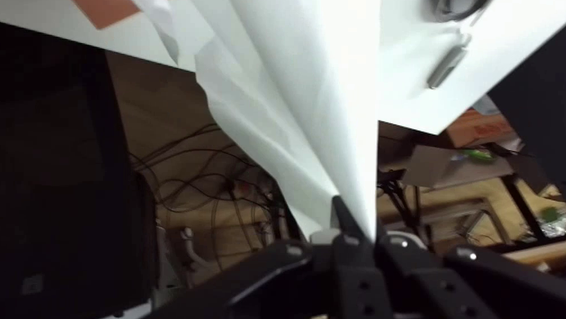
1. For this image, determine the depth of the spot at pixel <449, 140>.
2.27 m
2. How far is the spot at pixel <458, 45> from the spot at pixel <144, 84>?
0.98 m
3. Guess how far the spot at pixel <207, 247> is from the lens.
2.19 m
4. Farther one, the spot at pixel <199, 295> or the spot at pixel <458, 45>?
the spot at pixel <458, 45>
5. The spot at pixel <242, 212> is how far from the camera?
2.05 m
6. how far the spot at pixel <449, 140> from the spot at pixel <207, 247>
1.43 m
